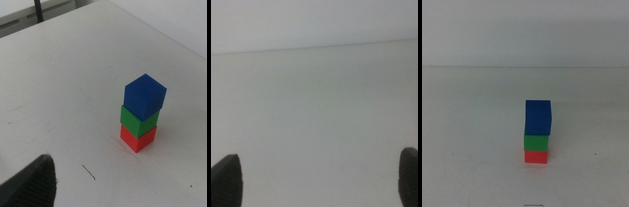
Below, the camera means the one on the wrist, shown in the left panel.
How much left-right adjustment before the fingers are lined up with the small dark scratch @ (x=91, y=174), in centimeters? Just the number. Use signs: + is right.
-6.4
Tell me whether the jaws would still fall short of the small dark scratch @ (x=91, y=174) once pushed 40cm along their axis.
no
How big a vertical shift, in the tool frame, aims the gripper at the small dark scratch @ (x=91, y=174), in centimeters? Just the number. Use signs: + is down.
22.5
